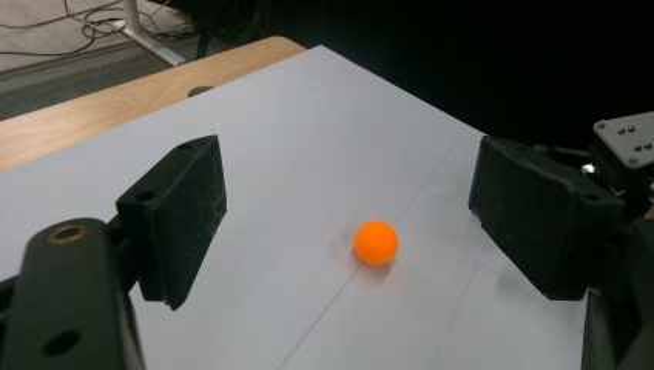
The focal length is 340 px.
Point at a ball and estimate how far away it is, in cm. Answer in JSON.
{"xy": [375, 241], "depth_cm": 29.2}
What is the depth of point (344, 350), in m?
0.256
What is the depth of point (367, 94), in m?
0.536
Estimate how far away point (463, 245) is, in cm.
35.7
